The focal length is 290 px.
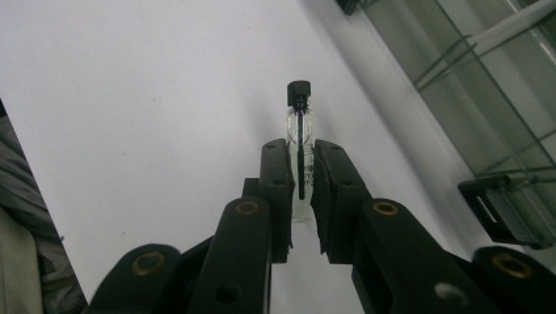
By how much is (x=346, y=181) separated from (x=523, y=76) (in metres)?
0.115

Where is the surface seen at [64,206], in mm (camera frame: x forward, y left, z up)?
(134, 101, -23)

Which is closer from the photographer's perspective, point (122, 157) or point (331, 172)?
point (331, 172)

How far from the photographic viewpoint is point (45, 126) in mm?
139

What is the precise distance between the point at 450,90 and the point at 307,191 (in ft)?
0.283

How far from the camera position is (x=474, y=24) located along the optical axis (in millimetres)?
135

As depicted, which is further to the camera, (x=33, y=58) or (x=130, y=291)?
(x=33, y=58)

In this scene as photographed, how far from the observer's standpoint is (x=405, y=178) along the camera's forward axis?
0.419 ft

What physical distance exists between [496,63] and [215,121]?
13.3cm

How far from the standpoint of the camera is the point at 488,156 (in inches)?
4.84

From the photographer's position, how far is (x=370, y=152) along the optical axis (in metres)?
0.130

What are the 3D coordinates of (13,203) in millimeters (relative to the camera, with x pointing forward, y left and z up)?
(224, 208, -37)

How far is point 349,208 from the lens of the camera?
76 millimetres

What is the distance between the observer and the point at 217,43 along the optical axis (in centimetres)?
14.0

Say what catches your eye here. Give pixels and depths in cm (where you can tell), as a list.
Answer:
- black latch (498, 209): 10.2 cm
- small clear glass vial (299, 131)

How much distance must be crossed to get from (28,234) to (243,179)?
0.201 meters

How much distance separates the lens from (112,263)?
0.130 m

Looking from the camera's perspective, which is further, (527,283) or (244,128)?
(244,128)
